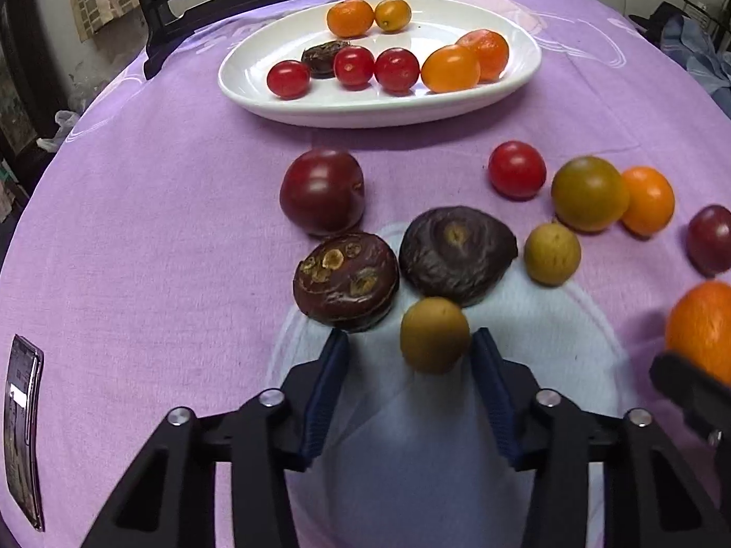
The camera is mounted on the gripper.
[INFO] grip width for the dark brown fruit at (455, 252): 4.2 cm
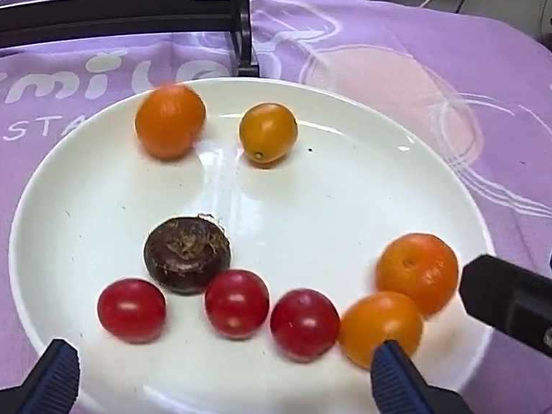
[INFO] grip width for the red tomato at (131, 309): 3.0 cm
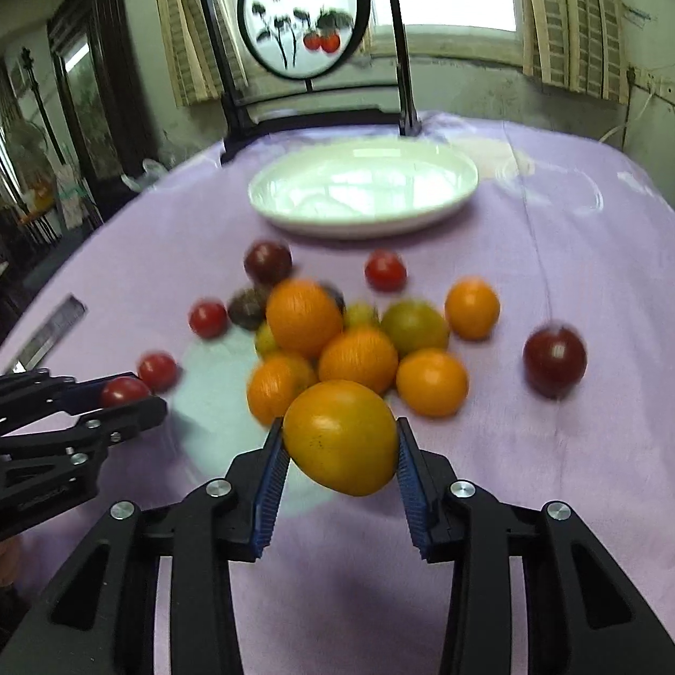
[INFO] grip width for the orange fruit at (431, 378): 3.9 cm
